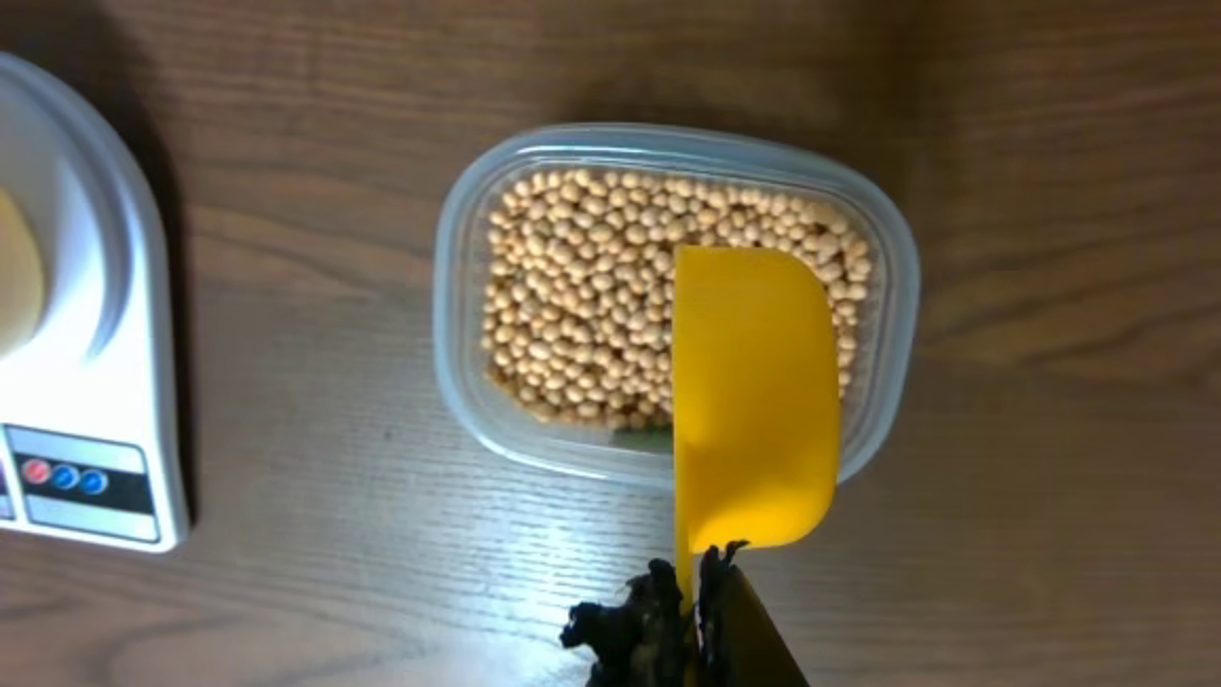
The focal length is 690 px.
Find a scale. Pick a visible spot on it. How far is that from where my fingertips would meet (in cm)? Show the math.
Where the fingertips would meet: at (668, 628), depth ≈ 9.5 cm
Scale: at (91, 476), depth ≈ 31.9 cm
Ahead = object depth - fingertip depth = 31.9 - 9.5 = 22.4 cm
Right of the fingertips ≈ -27.2 cm
Down from the fingertips ≈ 1.2 cm
Straight-line distance = √(ahead² + right² + down²) = √(22.4² + (-27.2)² + 1.2²) = 35.3 cm
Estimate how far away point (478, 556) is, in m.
0.340
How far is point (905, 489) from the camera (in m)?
0.316
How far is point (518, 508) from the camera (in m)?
0.331
